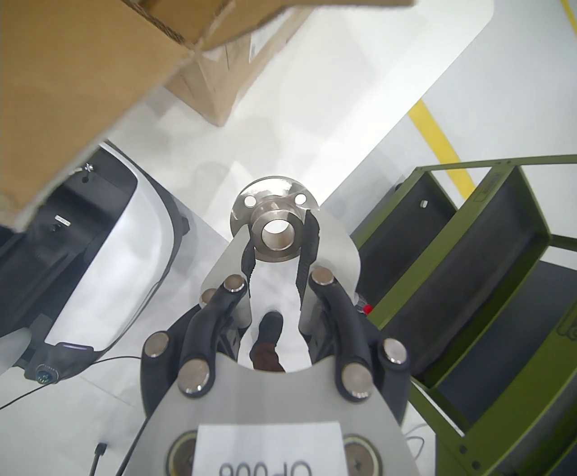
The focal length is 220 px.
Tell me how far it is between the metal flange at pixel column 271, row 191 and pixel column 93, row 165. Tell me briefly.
Close to 68.9 cm.

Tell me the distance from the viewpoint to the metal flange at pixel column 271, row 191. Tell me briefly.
12.4 cm or so.

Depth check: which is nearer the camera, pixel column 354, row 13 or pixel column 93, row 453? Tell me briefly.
The nearer one is pixel column 354, row 13.

